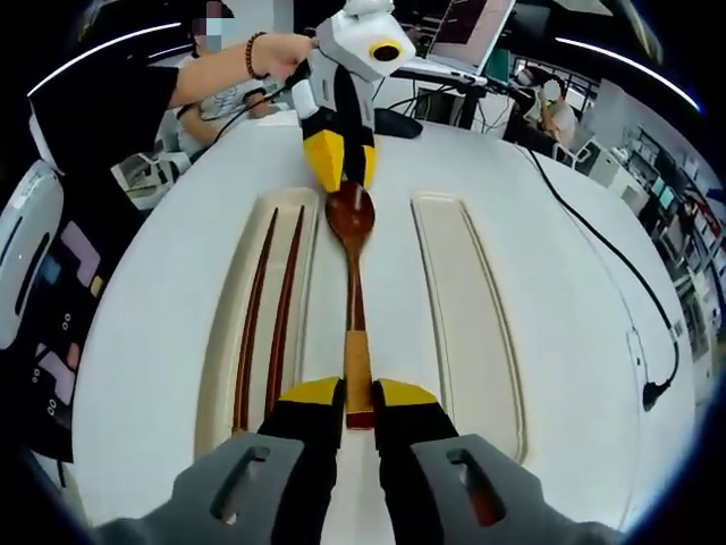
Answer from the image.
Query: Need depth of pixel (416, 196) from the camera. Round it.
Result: 9 inches
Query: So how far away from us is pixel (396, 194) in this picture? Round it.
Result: 9 inches
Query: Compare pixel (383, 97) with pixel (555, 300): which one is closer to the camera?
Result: pixel (555, 300)
